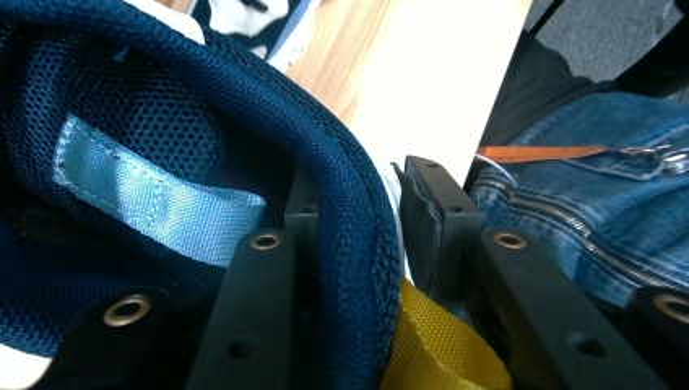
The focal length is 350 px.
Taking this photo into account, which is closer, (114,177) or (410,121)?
(114,177)

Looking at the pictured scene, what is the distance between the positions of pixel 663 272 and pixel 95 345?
308 millimetres

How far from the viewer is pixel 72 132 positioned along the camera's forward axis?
0.315 ft

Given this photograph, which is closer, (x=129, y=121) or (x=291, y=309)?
(x=291, y=309)

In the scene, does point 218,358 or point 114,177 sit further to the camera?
point 114,177

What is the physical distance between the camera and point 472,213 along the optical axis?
83mm

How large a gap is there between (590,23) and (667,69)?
869mm

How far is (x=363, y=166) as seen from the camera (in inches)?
3.49

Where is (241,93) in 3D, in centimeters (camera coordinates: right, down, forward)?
(-2.5, -2.5, 8.7)

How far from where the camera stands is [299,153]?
0.090m

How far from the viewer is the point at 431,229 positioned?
0.087 metres

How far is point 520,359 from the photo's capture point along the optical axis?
57mm

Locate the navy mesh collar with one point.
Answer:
(350, 187)

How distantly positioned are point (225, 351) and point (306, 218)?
0.037m

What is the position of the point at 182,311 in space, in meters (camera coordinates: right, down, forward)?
(-0.030, 0.022, 0.065)

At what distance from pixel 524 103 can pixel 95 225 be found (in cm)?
42.0

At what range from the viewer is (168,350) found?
0.197 ft

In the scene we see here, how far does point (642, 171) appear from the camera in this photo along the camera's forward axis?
0.256 metres
